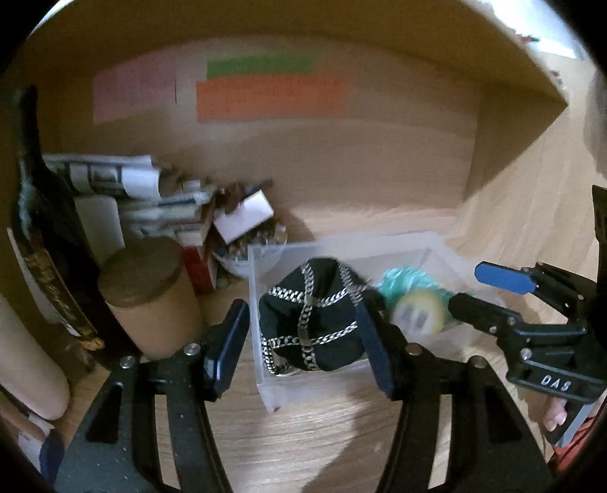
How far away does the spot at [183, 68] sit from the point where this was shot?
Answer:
Approximately 21.0 centimeters.
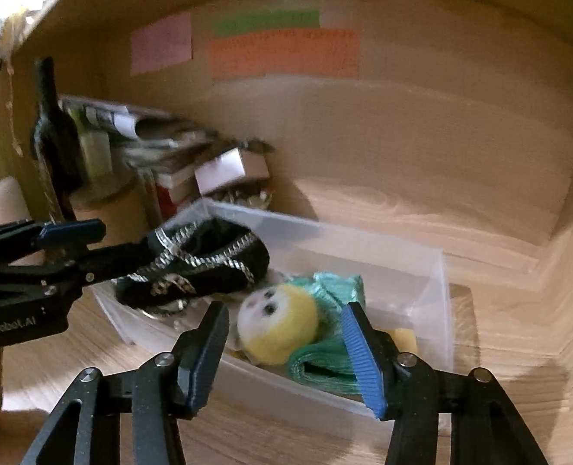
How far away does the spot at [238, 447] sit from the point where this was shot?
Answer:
Approximately 13.7 centimeters.
